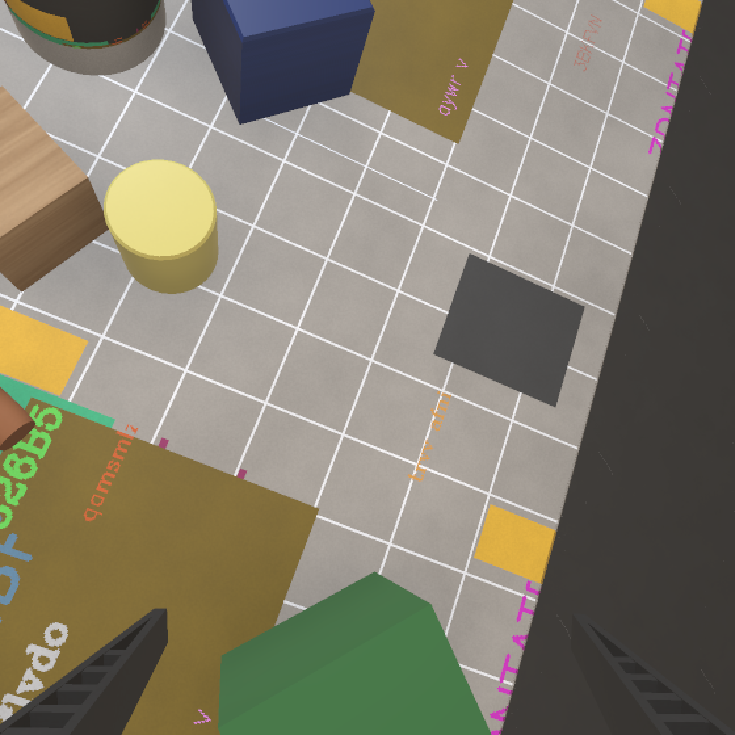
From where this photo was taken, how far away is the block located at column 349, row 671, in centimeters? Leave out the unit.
15.2

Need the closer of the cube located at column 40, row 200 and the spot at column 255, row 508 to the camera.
cube located at column 40, row 200

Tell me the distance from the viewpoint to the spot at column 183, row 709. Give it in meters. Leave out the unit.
0.200

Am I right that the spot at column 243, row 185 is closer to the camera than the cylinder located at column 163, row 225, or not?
no

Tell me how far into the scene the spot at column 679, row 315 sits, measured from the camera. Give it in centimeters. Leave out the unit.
108.4

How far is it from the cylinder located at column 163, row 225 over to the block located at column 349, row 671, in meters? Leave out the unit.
0.140

